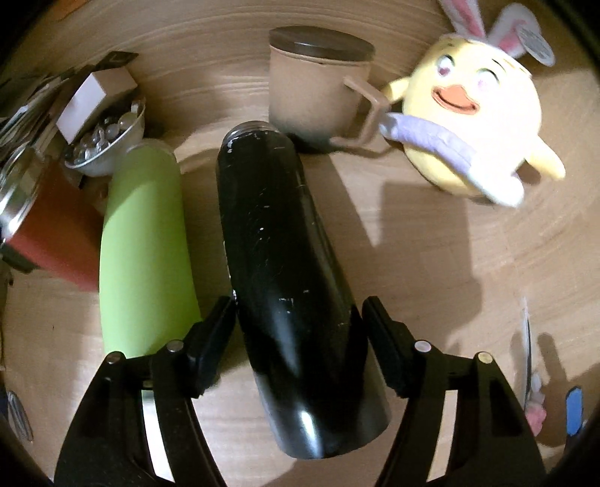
The beige lidded mug @ (x=319, y=86) and the tall black cup @ (x=284, y=270): which of them is farther from the lens?
A. the beige lidded mug B. the tall black cup
Answer: A
The yellow plush chick @ (x=472, y=127) and the lime green cup @ (x=144, y=247): which of them is farther from the lens?
A. the yellow plush chick B. the lime green cup
Answer: A
The spot at (x=290, y=249) and the spot at (x=221, y=116): which of them is farther from the lens?
A. the spot at (x=221, y=116) B. the spot at (x=290, y=249)
Answer: A
The spot at (x=232, y=51) and the spot at (x=177, y=349): which of them is farther from the lens?
A. the spot at (x=177, y=349) B. the spot at (x=232, y=51)
Answer: B
The spot at (x=233, y=407) and the spot at (x=349, y=99): which of them is farther from the lens?
A. the spot at (x=233, y=407) B. the spot at (x=349, y=99)
Answer: B
Can you tell if the spot at (x=434, y=183) is more than 13 centimeters away from the camera?
A. No B. Yes
Answer: B
